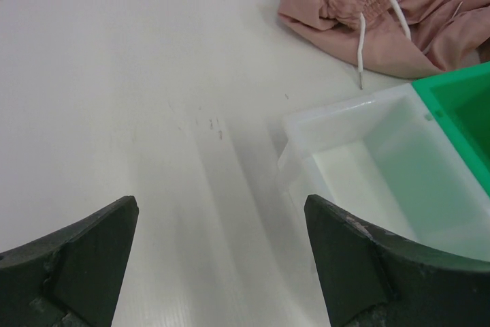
Q1. Would the pink cloth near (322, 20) remain out ahead of the end effector after it moves 20 centimetres forward? Return a boolean.
A1. true

Q2. Lateral offset direction of the green plastic bin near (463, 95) relative to the TCP: left or right? Answer in a sentence.
A2. I'd say right.

